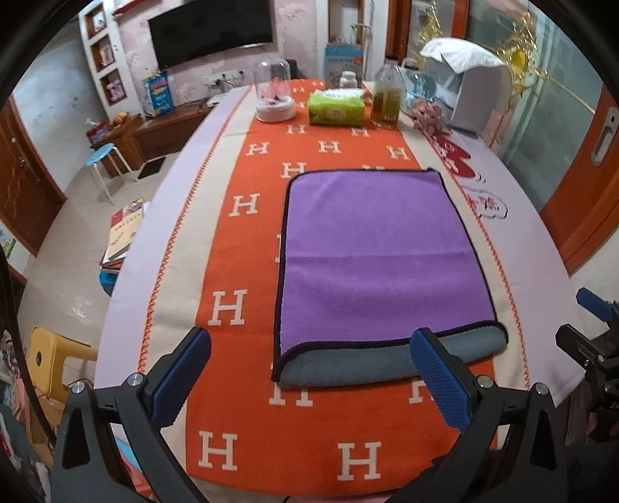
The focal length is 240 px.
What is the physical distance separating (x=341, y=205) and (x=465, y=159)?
15.67 inches

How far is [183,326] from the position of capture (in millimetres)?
260

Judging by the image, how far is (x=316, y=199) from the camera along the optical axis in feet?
1.19

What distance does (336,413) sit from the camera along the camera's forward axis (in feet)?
0.69

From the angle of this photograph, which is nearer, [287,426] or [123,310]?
[287,426]

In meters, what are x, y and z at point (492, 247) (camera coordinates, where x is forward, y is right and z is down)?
(0.315, 0.313, -0.025)

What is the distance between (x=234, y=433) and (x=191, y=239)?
276 mm

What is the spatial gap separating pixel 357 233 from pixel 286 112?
0.41 meters

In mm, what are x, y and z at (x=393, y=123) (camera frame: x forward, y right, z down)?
(501, 215, -352)

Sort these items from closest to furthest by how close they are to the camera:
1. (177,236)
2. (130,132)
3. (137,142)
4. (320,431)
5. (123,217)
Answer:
1. (320,431)
2. (177,236)
3. (123,217)
4. (130,132)
5. (137,142)

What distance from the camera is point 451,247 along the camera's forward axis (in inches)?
12.17

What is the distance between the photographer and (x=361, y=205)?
35.3cm

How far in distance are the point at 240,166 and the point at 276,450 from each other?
0.46 meters

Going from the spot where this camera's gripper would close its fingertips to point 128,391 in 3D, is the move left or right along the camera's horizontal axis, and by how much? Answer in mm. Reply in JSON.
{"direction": "left", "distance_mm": 62}

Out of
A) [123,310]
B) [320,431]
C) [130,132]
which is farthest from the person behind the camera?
[130,132]

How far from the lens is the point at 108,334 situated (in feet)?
0.82

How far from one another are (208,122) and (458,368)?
771 mm

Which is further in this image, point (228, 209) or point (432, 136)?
point (432, 136)

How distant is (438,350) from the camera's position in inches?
3.35

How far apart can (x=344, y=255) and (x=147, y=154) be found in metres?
2.48

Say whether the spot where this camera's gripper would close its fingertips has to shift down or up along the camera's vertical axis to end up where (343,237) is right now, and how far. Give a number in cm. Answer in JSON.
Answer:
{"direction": "up", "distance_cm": 6.9}

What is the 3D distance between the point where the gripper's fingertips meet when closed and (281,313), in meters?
0.14

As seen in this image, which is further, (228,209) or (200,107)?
(200,107)

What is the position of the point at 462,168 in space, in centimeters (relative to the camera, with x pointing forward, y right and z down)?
(43.4, 35.6, -21.6)

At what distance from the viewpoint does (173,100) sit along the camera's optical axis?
170.4cm

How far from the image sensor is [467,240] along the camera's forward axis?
1.037 ft

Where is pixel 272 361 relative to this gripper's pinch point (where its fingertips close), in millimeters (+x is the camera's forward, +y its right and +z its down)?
(110, -38, 73)
